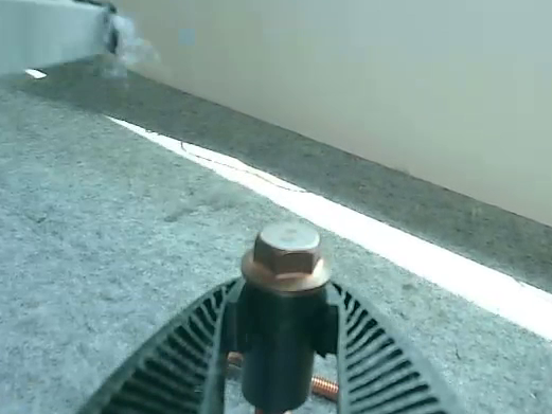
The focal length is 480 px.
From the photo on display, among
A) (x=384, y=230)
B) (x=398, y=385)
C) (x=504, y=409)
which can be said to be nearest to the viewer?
(x=398, y=385)

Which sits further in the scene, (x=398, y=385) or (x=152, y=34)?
(x=152, y=34)

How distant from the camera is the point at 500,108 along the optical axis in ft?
1.42

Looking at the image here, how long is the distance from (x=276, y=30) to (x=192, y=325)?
1.628 ft

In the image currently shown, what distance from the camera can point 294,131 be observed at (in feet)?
1.89

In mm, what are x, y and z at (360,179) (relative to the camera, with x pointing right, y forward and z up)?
(87, 485, 28)

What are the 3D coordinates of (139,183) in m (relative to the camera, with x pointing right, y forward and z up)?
(-0.122, 0.438, 0.021)

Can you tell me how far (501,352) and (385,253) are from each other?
0.370 ft

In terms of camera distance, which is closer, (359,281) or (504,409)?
(504,409)

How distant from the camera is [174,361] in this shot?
9.2 centimetres

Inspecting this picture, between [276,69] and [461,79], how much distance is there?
8.54 inches

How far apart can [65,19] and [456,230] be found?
0.36 m

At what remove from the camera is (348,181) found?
0.48m

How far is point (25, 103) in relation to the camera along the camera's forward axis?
1.878ft

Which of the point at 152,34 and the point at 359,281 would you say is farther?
the point at 152,34

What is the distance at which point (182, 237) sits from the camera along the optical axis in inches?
14.59

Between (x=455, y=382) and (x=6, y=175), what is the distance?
391mm

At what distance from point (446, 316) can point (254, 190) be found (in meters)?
0.21

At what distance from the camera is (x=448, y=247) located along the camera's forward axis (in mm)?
394

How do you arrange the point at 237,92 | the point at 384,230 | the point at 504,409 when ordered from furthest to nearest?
the point at 237,92
the point at 384,230
the point at 504,409

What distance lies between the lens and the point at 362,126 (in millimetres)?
522

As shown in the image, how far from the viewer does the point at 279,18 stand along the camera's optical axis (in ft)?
1.76

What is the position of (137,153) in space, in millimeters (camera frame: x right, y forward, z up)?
(-138, 488, 54)
